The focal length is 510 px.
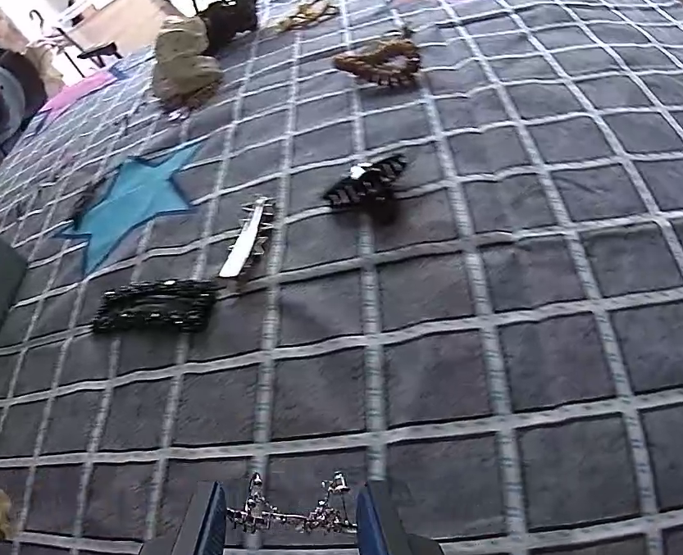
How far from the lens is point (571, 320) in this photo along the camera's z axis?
16.8cm

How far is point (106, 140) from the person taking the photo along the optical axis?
0.426 metres

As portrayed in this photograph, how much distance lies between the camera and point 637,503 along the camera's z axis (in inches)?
4.78

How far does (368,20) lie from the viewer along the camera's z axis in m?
0.396

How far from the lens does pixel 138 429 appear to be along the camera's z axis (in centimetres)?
19.6

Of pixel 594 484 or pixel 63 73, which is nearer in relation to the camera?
pixel 594 484

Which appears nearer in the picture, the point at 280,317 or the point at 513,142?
the point at 280,317

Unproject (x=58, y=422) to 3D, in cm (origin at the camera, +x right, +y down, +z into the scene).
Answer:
(-14.1, 6.8, 21.5)

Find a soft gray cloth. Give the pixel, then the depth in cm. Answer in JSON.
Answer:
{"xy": [589, 320], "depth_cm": 16.6}

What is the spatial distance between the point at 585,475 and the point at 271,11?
547 millimetres

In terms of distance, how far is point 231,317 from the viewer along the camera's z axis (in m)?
0.220

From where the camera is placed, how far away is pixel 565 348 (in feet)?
0.533

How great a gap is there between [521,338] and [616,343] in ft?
0.116

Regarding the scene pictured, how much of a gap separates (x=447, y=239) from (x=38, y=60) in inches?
81.01

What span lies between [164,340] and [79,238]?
6.06 inches

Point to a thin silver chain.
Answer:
(290, 515)

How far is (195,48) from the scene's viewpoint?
40.8cm

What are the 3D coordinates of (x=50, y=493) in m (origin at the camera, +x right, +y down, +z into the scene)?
(-0.134, 0.095, 0.188)

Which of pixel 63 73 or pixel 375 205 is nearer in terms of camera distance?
pixel 375 205

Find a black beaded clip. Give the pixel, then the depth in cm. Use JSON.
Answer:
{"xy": [157, 307], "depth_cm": 23.5}

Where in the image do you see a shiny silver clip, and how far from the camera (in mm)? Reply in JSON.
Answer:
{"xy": [249, 238], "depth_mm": 241}
